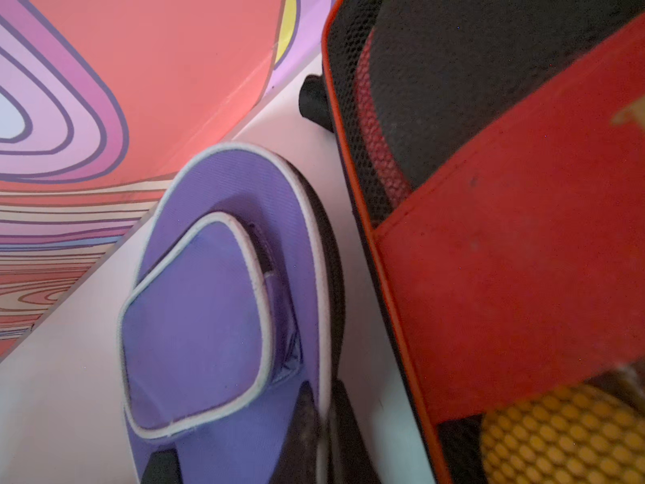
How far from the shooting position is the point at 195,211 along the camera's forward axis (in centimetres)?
16.7

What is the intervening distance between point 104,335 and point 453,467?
0.33m

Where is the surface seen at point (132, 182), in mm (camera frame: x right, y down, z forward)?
(-200, -59, 283)

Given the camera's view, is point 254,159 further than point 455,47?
Yes

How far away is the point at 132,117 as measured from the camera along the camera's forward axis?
0.23m

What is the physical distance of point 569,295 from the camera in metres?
0.06

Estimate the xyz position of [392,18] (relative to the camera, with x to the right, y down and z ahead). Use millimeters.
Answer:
(32, -96, 125)

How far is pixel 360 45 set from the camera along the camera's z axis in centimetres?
13.1

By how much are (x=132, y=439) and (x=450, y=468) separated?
0.662 ft

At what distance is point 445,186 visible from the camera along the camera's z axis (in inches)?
3.37

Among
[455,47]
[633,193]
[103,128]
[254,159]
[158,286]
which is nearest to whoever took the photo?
[633,193]

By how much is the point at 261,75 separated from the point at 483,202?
0.724ft

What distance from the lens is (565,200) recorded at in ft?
0.22

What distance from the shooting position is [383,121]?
11.5 cm

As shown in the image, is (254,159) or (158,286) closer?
(254,159)

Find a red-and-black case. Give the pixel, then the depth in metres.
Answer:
(532,251), 0.070 metres

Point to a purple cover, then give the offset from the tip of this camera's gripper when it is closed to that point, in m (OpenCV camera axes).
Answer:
(196, 313), offset (-0.073, -0.012, 0.062)

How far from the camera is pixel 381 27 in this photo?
0.13 m

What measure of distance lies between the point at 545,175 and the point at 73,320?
451 mm
